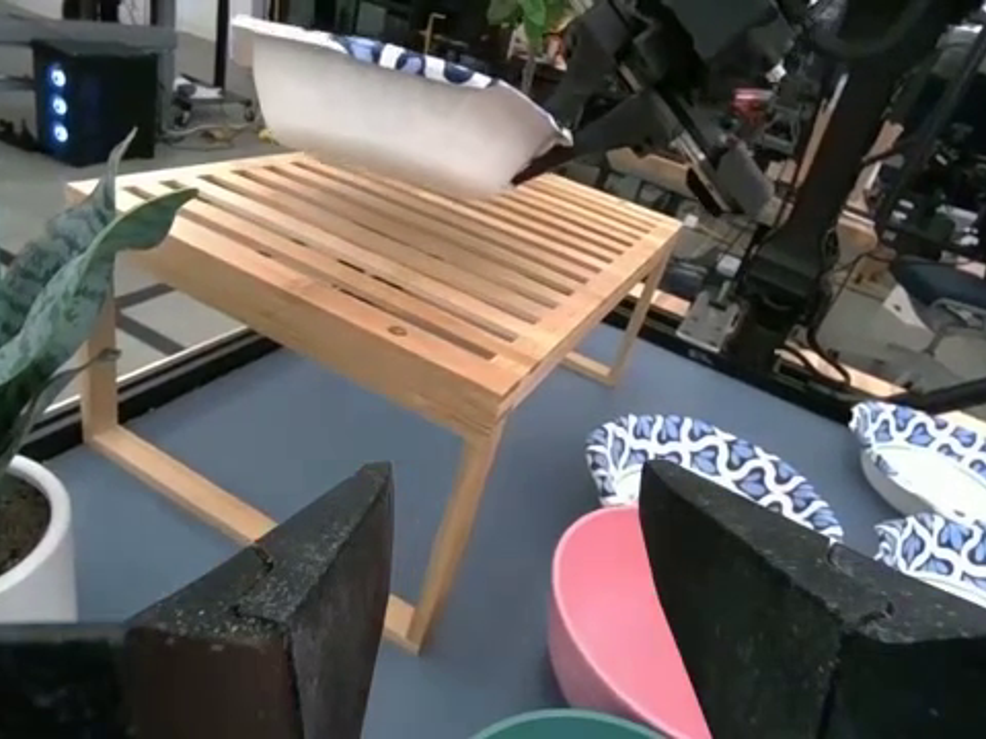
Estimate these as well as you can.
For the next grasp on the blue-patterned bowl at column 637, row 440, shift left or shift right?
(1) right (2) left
(1)

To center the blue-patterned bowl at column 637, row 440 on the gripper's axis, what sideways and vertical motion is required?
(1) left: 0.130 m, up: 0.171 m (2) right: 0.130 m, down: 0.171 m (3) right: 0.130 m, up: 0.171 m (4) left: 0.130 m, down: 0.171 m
(2)

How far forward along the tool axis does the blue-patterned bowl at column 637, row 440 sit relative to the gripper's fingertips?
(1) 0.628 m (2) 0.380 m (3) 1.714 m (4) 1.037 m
(2)

